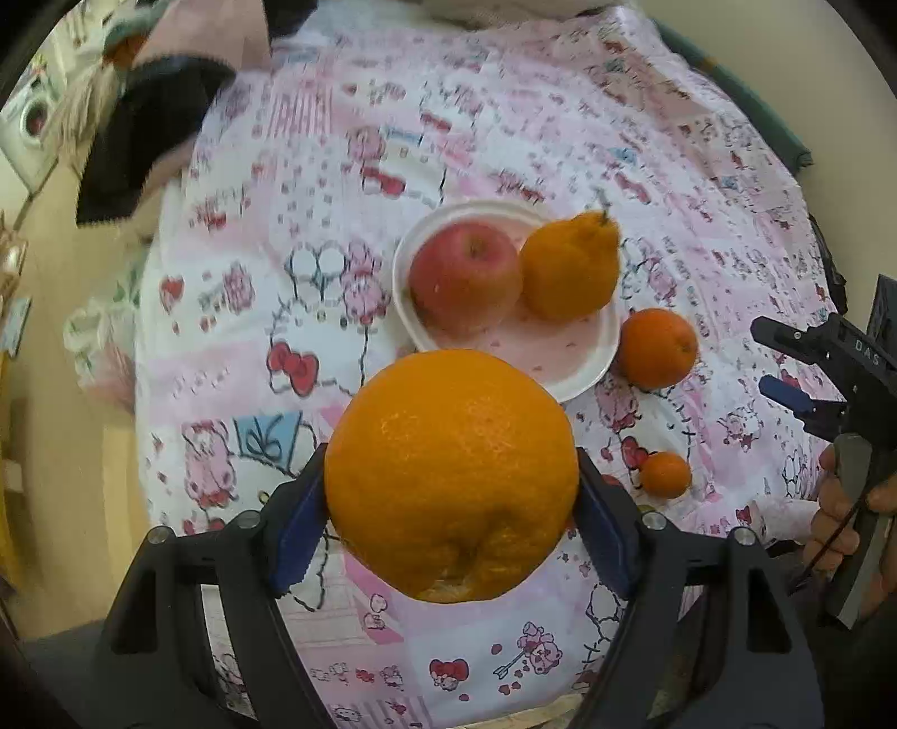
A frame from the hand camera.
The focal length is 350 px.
Prompt: If the medium orange @ 657,348 started tipping sideways toward the red apple, which side of the medium orange @ 657,348, left or right as the camera sees it, would need a brace?
Response: left

Prompt: Which is nearer the right edge of the frame, the medium orange @ 657,348 or the red apple?
Response: the medium orange

